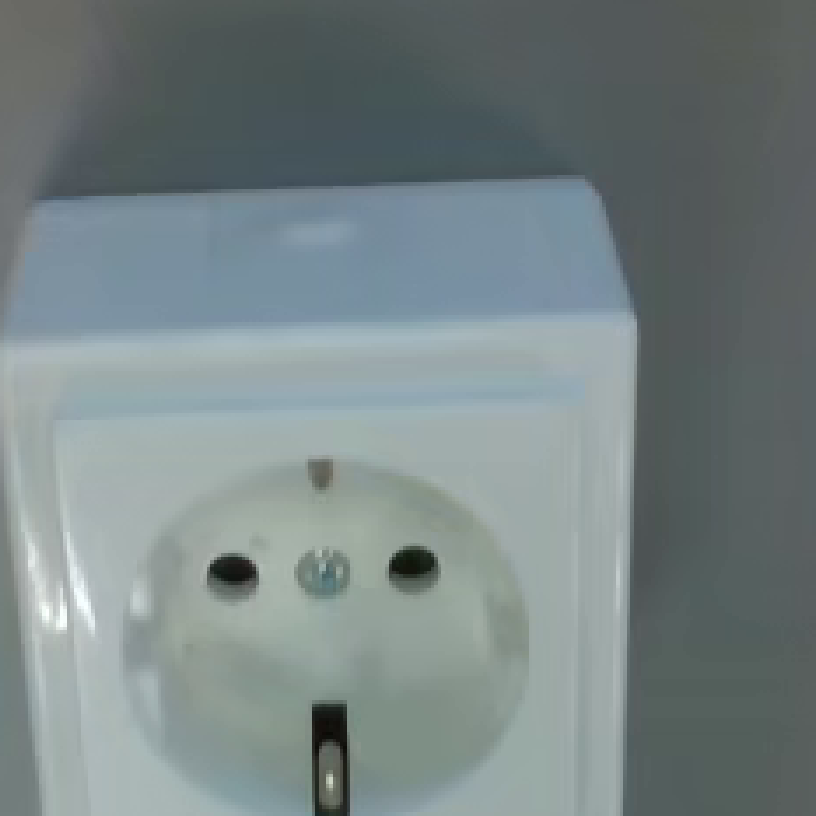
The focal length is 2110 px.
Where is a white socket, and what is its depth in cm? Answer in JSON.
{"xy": [316, 429], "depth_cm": 19.9}
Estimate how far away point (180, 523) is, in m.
0.206
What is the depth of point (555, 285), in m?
0.207
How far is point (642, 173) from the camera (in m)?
0.238
